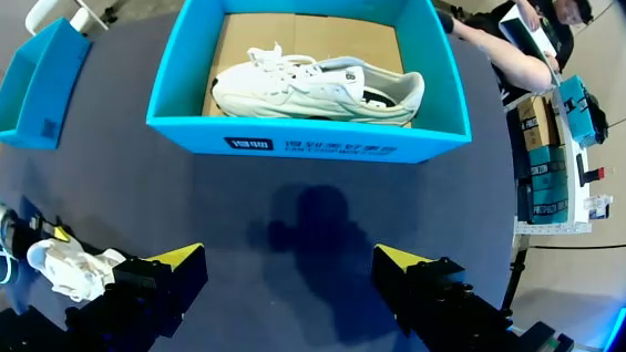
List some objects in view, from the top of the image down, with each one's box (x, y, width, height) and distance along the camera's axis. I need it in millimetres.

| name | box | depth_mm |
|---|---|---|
| brown cardboard box | [202, 13, 201, 103] | 387 |
| white sneaker | [212, 44, 212, 81] | 279 |

